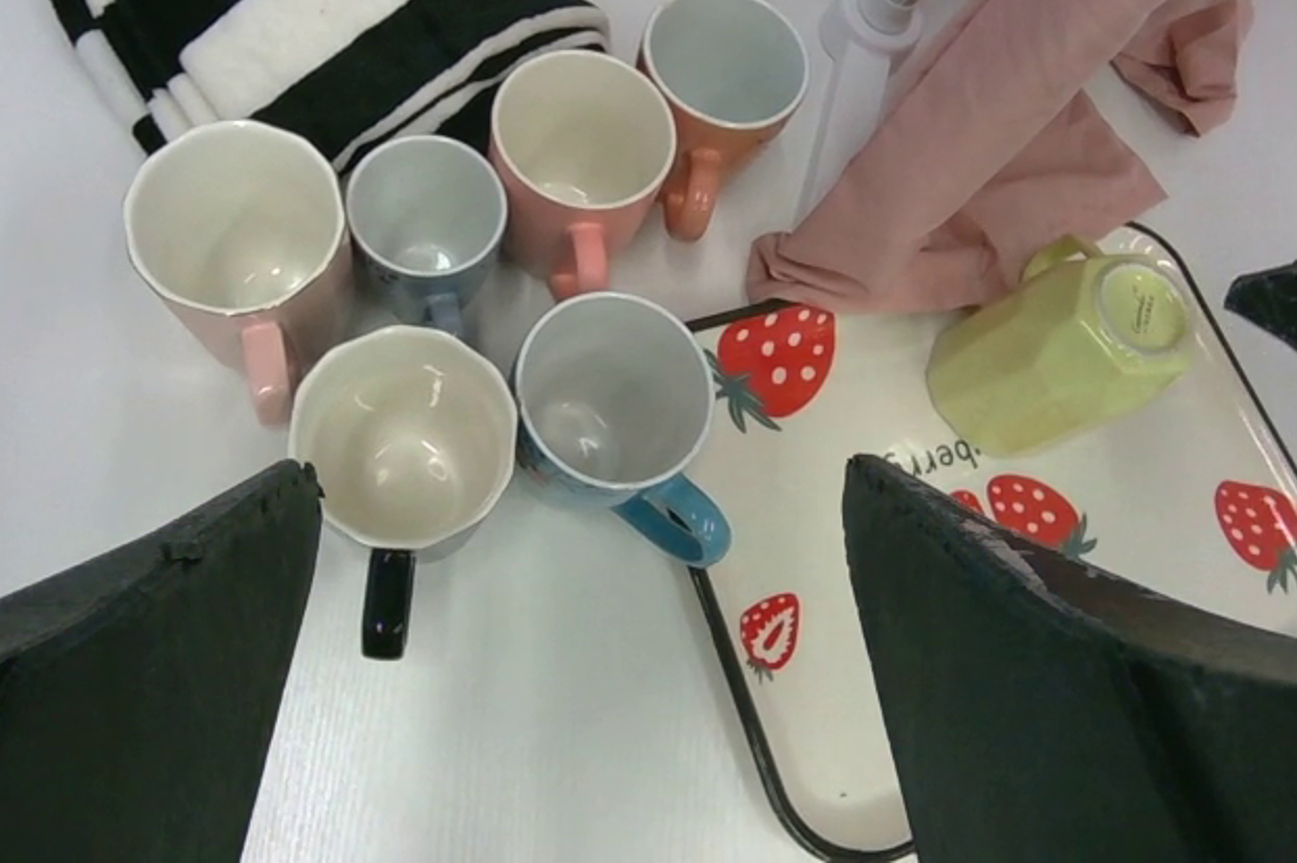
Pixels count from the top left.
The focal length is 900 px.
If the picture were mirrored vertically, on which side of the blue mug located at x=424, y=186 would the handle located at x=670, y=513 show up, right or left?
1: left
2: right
2

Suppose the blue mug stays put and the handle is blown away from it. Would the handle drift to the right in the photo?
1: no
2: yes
2

